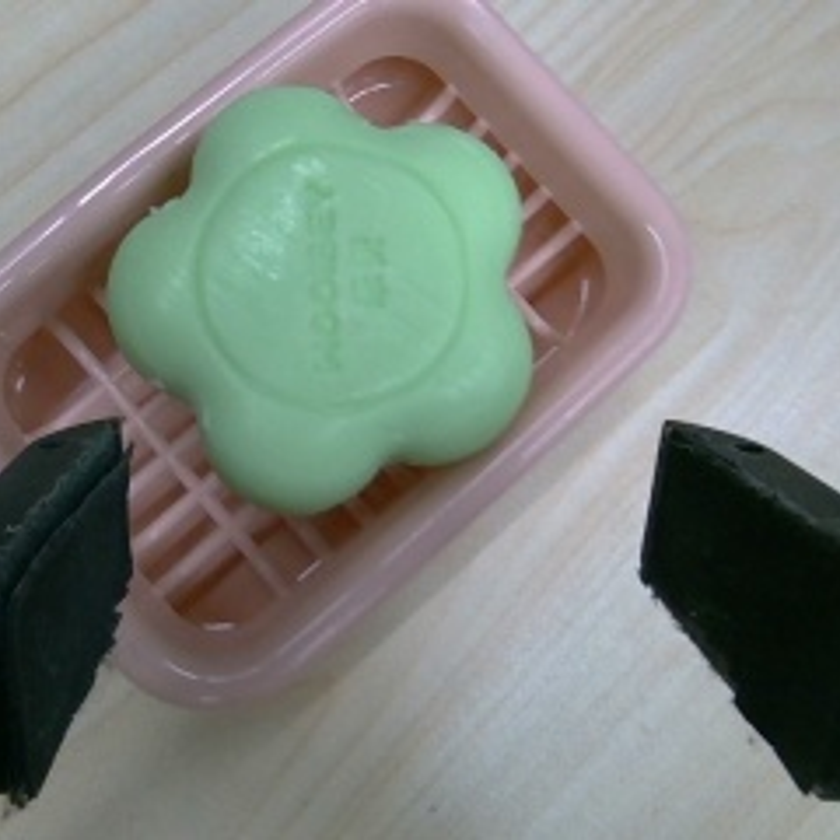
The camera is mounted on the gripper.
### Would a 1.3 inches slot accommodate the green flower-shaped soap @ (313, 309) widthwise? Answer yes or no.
No.

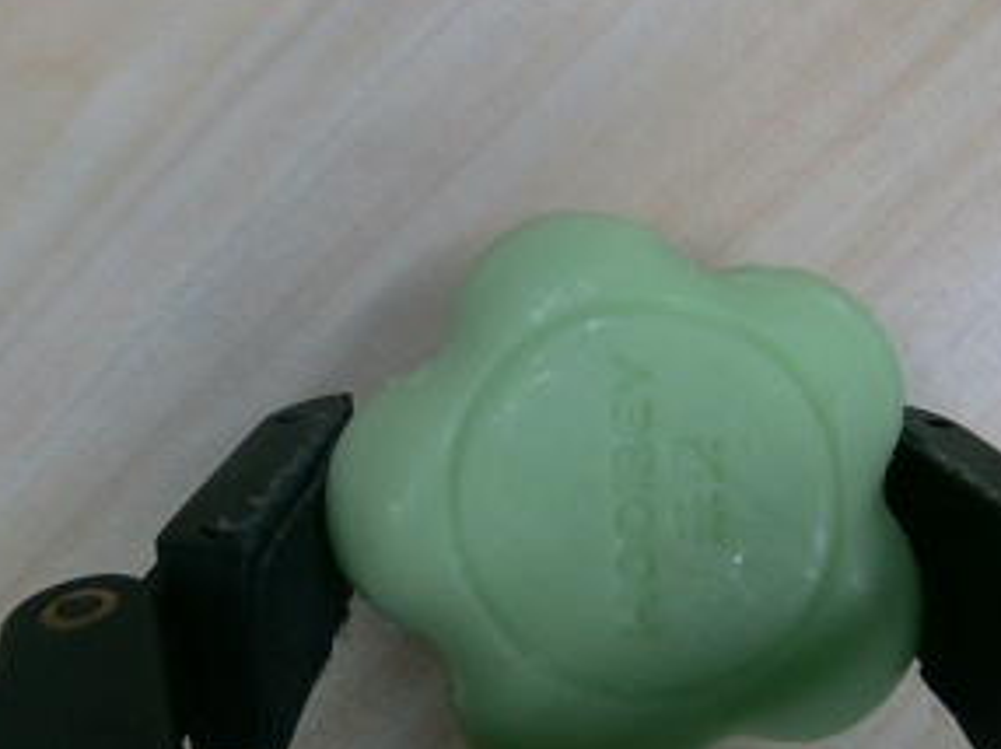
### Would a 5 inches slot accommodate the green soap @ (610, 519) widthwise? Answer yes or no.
Yes.

